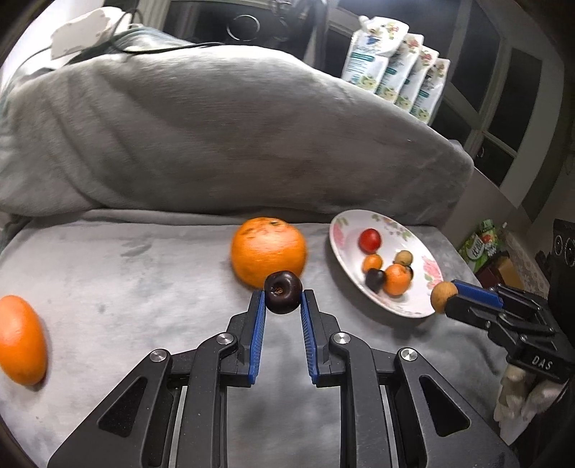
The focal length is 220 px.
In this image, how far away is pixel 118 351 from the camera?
4.77 inches

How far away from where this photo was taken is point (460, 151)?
1.015ft

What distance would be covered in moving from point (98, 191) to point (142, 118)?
4.25 inches

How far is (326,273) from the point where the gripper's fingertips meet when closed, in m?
0.126

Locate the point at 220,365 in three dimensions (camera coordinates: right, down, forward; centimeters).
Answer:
(-2.3, 4.5, 6.8)

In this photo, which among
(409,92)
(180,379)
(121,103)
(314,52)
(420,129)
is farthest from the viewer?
(314,52)

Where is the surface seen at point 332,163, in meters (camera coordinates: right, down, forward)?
(0.057, -0.088, 0.243)

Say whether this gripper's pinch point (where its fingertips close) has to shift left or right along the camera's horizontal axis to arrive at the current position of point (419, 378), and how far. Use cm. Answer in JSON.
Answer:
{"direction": "right", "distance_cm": 4.7}

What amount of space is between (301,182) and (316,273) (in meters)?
0.105

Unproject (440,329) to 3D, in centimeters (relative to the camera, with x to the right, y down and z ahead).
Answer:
(20.3, 11.6, 21.6)

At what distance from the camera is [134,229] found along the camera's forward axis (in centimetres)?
21.1

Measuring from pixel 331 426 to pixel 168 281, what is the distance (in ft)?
0.620

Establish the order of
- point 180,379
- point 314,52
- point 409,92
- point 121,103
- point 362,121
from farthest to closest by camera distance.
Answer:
point 314,52
point 409,92
point 362,121
point 121,103
point 180,379

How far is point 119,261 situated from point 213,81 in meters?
0.192

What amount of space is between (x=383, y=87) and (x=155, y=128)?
46.2 centimetres

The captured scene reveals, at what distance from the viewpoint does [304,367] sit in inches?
6.32

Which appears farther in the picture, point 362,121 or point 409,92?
point 409,92

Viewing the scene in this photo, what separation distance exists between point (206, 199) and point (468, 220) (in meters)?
0.729

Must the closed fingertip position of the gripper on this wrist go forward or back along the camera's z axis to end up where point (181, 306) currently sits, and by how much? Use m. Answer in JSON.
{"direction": "forward", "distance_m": 0.041}

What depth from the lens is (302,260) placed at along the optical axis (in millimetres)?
195

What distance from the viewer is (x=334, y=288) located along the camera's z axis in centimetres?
23.3

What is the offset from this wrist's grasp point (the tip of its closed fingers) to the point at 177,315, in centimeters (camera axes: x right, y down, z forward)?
(-8.9, 2.9, 3.3)

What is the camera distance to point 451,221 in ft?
1.597

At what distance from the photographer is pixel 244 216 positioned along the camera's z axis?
275mm

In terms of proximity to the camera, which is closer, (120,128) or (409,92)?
(120,128)

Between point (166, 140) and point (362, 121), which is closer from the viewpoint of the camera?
point (166, 140)

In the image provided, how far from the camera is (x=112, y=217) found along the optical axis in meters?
0.208
